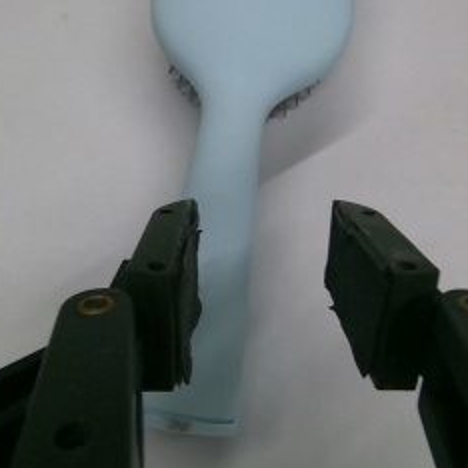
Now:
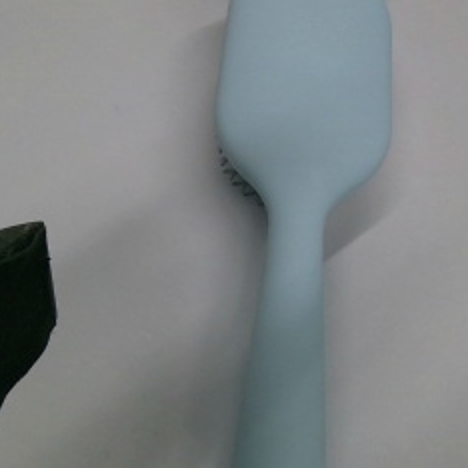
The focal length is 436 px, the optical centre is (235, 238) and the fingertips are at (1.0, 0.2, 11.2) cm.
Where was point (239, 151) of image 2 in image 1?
[172, 39]
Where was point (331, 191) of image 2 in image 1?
[273, 83]
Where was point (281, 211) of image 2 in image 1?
[214, 103]
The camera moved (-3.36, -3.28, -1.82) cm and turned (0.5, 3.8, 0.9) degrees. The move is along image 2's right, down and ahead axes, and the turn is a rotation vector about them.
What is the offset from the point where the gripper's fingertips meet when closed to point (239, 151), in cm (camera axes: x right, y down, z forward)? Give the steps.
Match in image 1: (172, 39)
Lens distortion: small
With the camera's turn undone = (172, 39) rotated by (-0.5, -3.8, -0.9) degrees = (139, 42)
Disparity in y = 42 - 151 = -109 px
Pixels from centre = 42 - 238 = -196 px
Depth = (focal length * move down - pixels from centre * move ahead) / disparity = (436 * (-3.28) - (-196) * (-1.82)) / (-109) = (-1430.08 - 356.72) / (-109) = -1786.8 / (-109) = 16.4 cm
Right of the camera = (x - centre x) * depth / focal length = (239 - 235) * 16.4 / 436 = 0.2 cm
Down from the camera = (y - centre y) * depth / focal length = (151 - 238) * 16.4 / 436 = -3.3 cm
From the fingertips = (right, down, depth) - fingertips = (0.2, -3.3, 16.4) - (1.0, 0.2, 11.2) = (-0.8, -3.5, 5.2) cm
If I closed now, would that point be between the fingertips? no
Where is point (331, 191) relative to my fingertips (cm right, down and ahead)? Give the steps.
Match in image 1: (273, 83)
Lens distortion: small
With the camera's turn undone = (273, 83) rotated by (-0.5, -3.8, -0.9) degrees = (242, 87)
Disparity in y = 87 - 191 = -104 px
Pixels from centre = 87 - 238 = -151 px
Depth = (focal length * move down - pixels from centre * move ahead) / disparity = (436 * (-3.28) - (-151) * (-1.82)) / (-104) = (-1430.08 - 274.82) / (-104) = -1704.9 / (-104) = 16.4 cm
Right of the camera = (x - centre x) * depth / focal length = (331 - 235) * 16.4 / 436 = 3.6 cm
Down from the camera = (y - centre y) * depth / focal length = (191 - 238) * 16.4 / 436 = -1.8 cm
From the fingertips = (right, down, depth) - fingertips = (3.6, -1.8, 16.4) - (1.0, 0.2, 11.2) = (2.6, -2.0, 5.2) cm
If I closed now, would that point be between the fingertips? no
